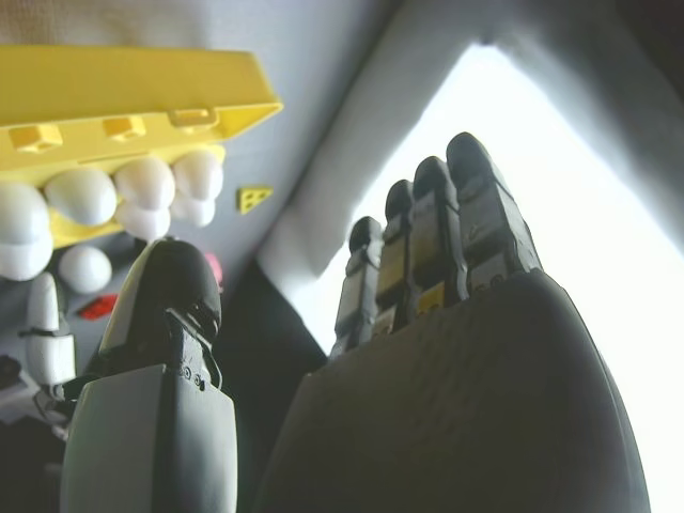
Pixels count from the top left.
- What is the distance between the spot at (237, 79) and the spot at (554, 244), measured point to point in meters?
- 0.29 meters
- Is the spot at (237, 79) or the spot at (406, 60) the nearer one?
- the spot at (237, 79)
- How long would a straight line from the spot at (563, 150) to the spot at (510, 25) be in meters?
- 0.10 meters
